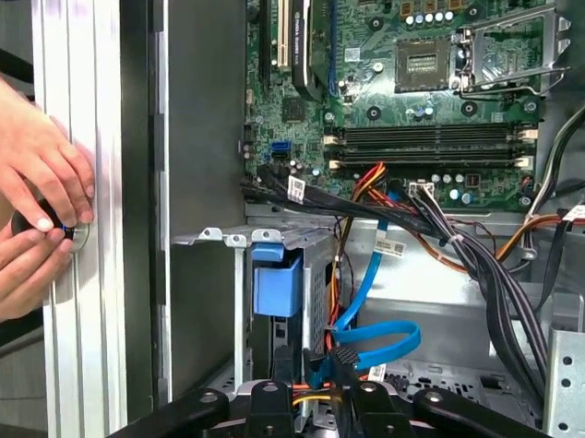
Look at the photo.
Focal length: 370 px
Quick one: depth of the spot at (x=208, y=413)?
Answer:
around 99 mm
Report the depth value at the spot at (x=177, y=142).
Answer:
around 225 mm
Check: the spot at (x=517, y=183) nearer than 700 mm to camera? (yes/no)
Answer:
yes
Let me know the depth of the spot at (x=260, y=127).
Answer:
around 344 mm
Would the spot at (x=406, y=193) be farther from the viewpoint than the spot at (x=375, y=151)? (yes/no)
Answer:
no
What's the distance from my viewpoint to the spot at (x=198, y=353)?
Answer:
around 271 mm
